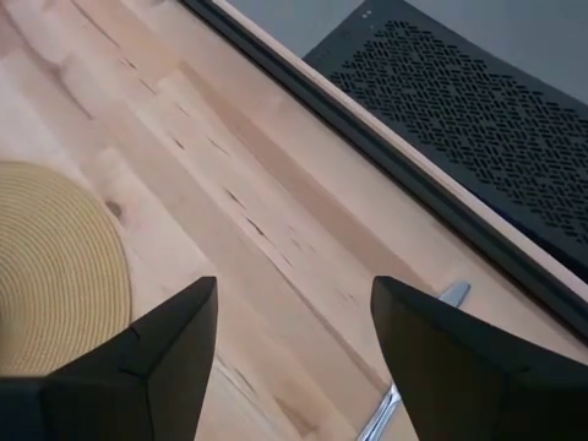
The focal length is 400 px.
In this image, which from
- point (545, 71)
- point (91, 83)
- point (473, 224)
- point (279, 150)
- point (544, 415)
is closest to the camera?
point (544, 415)

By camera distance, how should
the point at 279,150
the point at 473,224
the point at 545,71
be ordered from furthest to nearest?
the point at 545,71 > the point at 279,150 > the point at 473,224

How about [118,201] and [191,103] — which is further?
[191,103]

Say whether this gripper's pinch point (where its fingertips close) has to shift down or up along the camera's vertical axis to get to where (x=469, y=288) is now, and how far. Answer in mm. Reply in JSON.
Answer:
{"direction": "down", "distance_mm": 40}

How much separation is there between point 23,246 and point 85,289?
8.8 cm

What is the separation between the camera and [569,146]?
647 millimetres

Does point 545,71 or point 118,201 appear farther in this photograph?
point 545,71

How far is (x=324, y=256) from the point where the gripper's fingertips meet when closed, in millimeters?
266

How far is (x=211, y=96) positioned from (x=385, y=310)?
0.398 metres

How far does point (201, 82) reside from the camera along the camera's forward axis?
45.2cm

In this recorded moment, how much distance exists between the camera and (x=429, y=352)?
80mm

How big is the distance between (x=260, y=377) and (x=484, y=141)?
52.6 cm

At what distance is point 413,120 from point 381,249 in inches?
14.66

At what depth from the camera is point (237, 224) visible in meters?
0.388

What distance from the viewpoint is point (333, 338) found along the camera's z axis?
1.140ft

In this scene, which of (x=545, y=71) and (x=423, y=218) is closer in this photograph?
(x=423, y=218)

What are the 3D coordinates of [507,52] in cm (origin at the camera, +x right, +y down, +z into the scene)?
(73.9, -58.6, 144.6)

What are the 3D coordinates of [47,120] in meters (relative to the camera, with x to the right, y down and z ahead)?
(-0.291, -0.118, 0.441)

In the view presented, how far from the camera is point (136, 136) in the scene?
429 mm

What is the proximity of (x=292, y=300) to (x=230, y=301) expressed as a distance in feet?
0.184

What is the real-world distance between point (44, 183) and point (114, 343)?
1.397 feet

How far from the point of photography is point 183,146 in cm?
42.2

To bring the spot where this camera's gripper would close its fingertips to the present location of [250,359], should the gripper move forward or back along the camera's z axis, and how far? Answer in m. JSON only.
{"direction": "forward", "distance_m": 0.233}

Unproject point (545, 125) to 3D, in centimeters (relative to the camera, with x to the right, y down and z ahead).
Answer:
(39.5, -15.0, 66.2)

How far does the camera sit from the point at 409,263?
36.9 centimetres

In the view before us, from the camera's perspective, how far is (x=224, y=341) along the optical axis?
34.9 centimetres

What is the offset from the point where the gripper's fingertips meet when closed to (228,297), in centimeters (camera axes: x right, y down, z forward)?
(-6.1, 5.1, 25.3)
